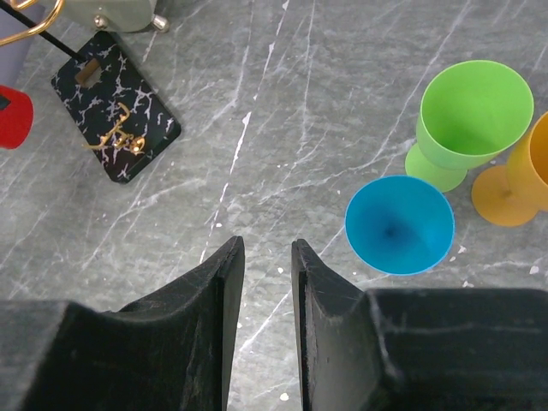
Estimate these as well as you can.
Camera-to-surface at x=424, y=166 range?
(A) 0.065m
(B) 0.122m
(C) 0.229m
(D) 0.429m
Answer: D
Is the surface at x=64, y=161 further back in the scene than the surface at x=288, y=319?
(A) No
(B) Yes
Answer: B
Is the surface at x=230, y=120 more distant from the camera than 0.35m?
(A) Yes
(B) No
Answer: A
